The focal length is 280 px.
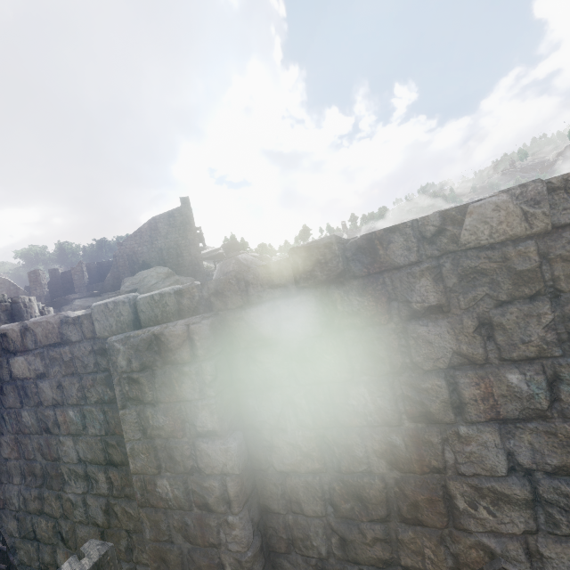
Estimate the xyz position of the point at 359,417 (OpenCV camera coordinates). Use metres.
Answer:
(0.64, 1.13, 2.44)

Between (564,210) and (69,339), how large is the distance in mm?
5111

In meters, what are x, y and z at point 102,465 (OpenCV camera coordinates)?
(-2.41, 2.38, 3.77)

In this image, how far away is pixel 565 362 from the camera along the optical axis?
1.89 meters

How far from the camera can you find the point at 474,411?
2111mm

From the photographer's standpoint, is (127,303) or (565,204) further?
(127,303)

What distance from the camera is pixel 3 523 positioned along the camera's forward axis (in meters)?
4.63

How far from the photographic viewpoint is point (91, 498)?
386cm

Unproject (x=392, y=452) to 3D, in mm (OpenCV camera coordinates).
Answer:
(891, 1393, 2365)

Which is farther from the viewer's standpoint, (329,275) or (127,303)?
(127,303)

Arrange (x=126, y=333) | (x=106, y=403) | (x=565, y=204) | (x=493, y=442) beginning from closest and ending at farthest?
(x=565, y=204) → (x=493, y=442) → (x=126, y=333) → (x=106, y=403)

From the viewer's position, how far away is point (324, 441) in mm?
2578

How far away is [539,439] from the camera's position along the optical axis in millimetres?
1983

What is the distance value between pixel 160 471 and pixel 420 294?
301 cm

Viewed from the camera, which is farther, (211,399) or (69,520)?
(69,520)

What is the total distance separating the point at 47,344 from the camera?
3.91 m

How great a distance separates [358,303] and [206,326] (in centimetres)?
137

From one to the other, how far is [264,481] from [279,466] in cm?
27

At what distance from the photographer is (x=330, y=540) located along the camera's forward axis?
104 inches

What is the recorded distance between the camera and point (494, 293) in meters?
2.00

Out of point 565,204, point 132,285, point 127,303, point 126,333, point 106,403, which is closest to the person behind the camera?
point 565,204

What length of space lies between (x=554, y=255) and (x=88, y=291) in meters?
44.2

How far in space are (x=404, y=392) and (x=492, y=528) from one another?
1.15m
